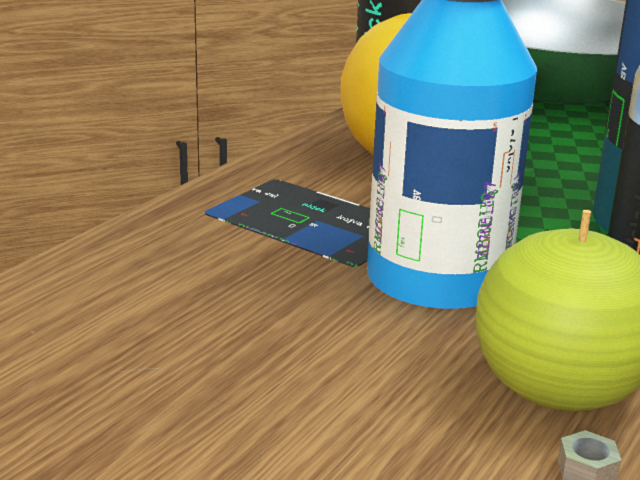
Operator: I'm trying to figure out if the card at x=301, y=220 or the nut at x=588, y=457 is closer to the camera. Which?
Options: the nut | the card
Robot: the nut
Operator: Can you estimate how far the surface at x=616, y=150 is from the card at x=301, y=220?
Options: 274 millimeters | 143 millimeters
Robot: 143 millimeters
Operator: How much further away from here is the surface at x=216, y=45 than the surface at x=446, y=46?
Options: 533 millimeters | 257 millimeters | 1106 millimeters
Robot: 1106 millimeters
Operator: Which is closest to the camera between the surface at x=169, y=338 and the surface at x=567, y=214?
Options: the surface at x=567, y=214 | the surface at x=169, y=338
Robot: the surface at x=169, y=338
Operator: Order the surface at x=616, y=150 and the surface at x=528, y=102 by distance to the camera: which is closest?
Options: the surface at x=616, y=150 | the surface at x=528, y=102
Robot: the surface at x=528, y=102
Operator: What is the distance between the camera and the surface at x=94, y=111?
Options: 573 millimeters | 362 millimeters | 908 millimeters | 1439 millimeters
Robot: 1439 millimeters
